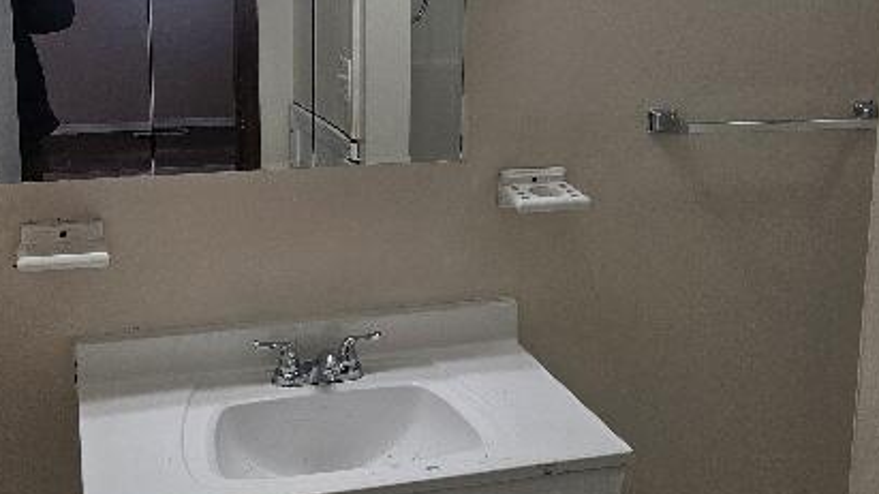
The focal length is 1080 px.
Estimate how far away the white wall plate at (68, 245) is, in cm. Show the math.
Endpoints: (16, 249), (108, 245)
Real size ≈ 14.7 cm
Apparent size = √((108 - 16)² + (249 - 245)²) = 92 px
Depth = focal length · real size / apparent size = 1080 · 14.7 / 92 = 172.6 cm
